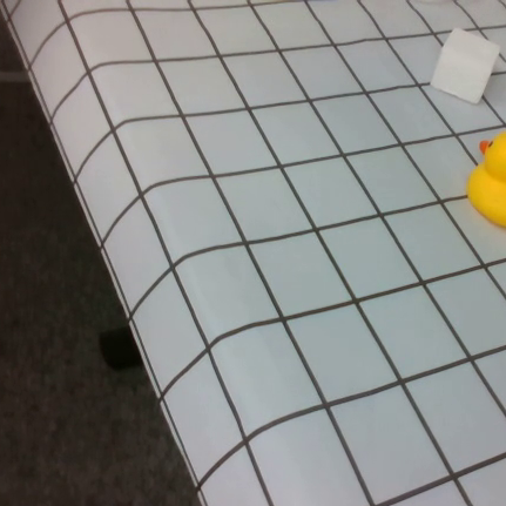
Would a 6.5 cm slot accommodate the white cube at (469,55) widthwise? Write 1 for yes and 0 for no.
1
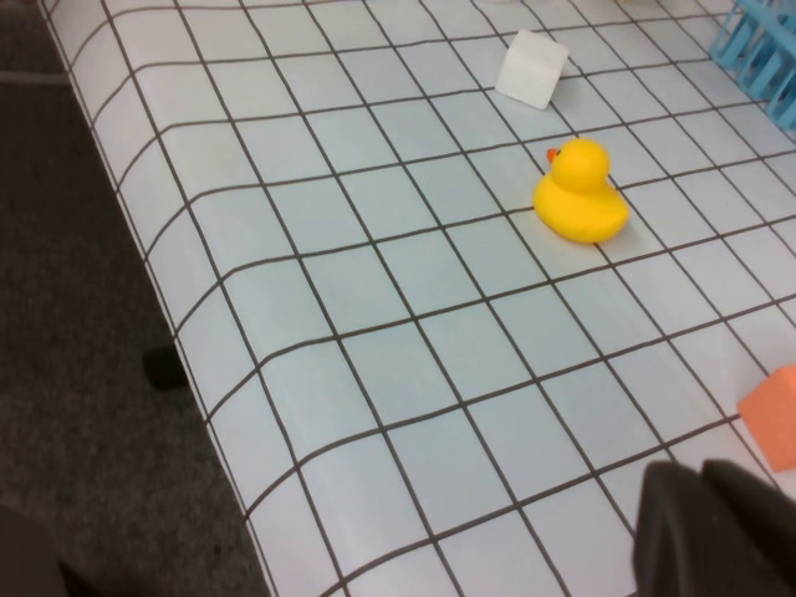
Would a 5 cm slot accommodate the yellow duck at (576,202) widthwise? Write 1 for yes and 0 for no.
1
